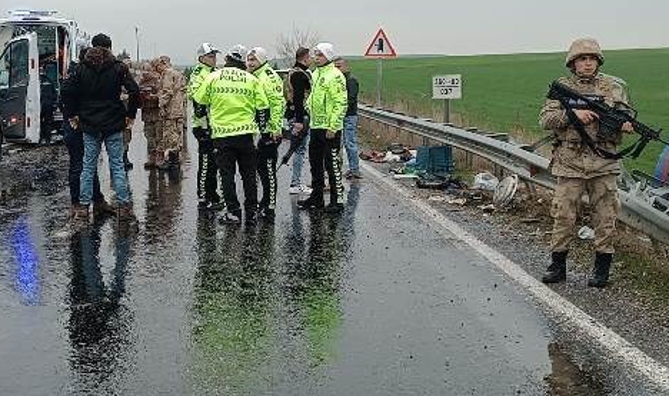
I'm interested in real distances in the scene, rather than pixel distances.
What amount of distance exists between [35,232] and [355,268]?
3.36 m

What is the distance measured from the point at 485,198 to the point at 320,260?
4.04 meters

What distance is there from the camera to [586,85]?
703cm

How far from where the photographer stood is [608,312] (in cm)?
620

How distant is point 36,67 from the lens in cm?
1770

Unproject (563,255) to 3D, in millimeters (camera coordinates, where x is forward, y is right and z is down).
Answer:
(7087, 1656, 412)

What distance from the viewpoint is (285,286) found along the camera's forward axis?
7.07 m

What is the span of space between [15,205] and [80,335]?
5.82 metres

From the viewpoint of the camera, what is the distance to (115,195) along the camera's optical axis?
11334 mm

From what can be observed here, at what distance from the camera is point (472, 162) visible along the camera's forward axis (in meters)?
14.5

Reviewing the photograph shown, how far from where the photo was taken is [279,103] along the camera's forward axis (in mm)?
10877

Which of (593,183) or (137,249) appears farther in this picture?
(137,249)

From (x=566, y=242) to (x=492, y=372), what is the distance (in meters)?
2.30

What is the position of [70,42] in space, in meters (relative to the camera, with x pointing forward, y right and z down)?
(22.43, -5.89, -3.48)

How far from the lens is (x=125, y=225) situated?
976 cm

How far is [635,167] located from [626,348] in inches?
480

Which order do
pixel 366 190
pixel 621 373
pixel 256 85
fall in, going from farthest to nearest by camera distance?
1. pixel 366 190
2. pixel 256 85
3. pixel 621 373

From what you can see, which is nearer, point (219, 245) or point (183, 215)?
point (219, 245)

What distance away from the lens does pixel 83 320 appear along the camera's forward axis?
240 inches

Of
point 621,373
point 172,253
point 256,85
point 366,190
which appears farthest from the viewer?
point 366,190

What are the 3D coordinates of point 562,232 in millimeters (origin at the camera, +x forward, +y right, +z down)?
(7086, 1644, 247)

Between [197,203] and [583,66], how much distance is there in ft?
18.4

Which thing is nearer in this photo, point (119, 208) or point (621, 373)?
point (621, 373)
